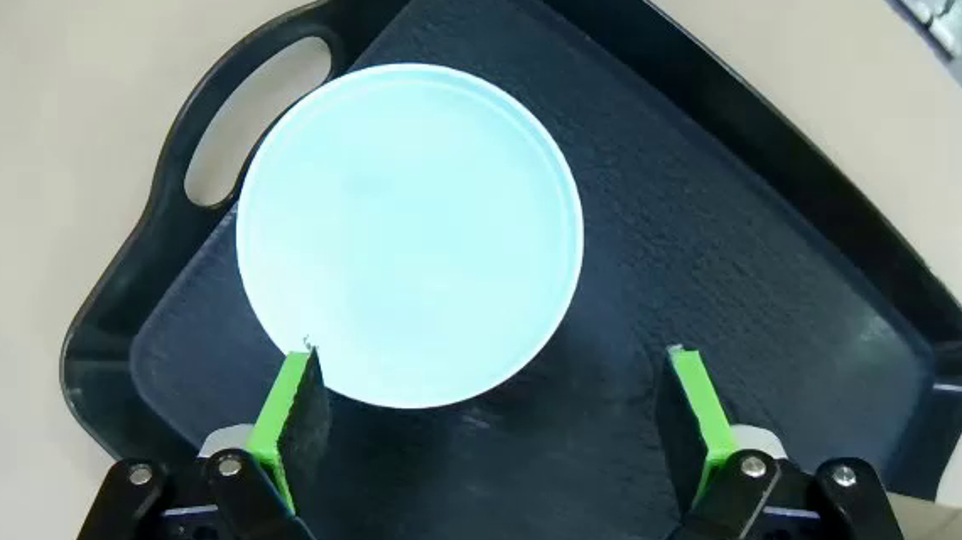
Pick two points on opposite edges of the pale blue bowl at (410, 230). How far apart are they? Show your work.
Actual size: about 11.2 cm
Edges: (272, 130), (548, 338)
Apparent size = sqrt((548 - 272)^2 + (338 - 130)^2) = 346 px
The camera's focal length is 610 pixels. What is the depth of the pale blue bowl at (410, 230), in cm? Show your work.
Depth = focal length * actual size / apparent size = 610 * 11.2 / 346 = 19.7 cm
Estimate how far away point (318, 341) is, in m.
0.182
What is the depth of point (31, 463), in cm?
20.7
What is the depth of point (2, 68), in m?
0.234
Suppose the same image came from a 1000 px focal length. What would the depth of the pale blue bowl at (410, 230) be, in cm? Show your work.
Depth = focal length * actual size / apparent size = 1000 * 11.2 / 346 = 32.4 cm
